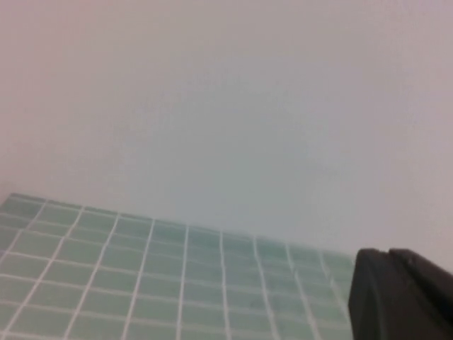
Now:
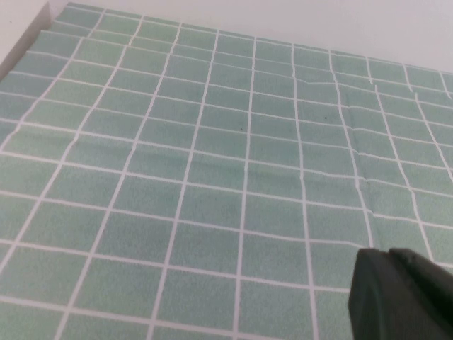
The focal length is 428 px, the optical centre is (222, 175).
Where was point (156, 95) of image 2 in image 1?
[89, 287]
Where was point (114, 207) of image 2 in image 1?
out of view
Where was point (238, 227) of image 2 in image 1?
out of view
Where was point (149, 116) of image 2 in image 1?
[80, 311]
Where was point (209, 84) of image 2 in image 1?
[142, 274]
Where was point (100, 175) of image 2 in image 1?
out of view
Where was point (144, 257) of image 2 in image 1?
out of view
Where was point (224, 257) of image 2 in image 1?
out of view
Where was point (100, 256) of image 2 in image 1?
out of view
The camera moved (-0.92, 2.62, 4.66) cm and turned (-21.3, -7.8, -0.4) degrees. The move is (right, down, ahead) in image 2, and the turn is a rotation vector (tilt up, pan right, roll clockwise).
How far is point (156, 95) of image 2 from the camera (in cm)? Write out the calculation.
Match in image 1: (89, 287)
Lens distortion: small
Without the rotation = (89, 287) rotated by (21.3, 7.8, 0.4) degrees = (154, 123)
Parallax in y = 123 - 95 = 28 px
Pixels from centre = 123 - 175 = -52 px
Depth = (focal length * move down - pixels from centre * move ahead) / parallax = (428 * 2.62 - (-52) * 4.66) / 28 = (1121.36 - (-242.32)) / 28 = 1363.68 / 28 = 48.7 cm
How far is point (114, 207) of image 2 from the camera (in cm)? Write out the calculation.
Match in image 1: out of view, so can't triangulate
Depth by eye: about 35.1 cm
